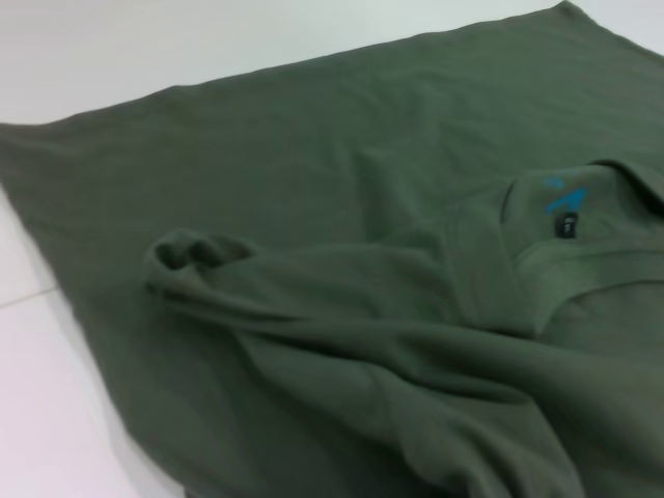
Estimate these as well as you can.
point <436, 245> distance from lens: 32.1 centimeters
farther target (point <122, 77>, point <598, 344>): Point <122, 77>
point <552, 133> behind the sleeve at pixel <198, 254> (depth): 11.9 centimeters
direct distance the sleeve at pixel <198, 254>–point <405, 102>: 21.5 centimeters
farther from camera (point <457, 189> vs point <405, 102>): Point <405, 102>
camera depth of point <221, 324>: 28.5 centimeters
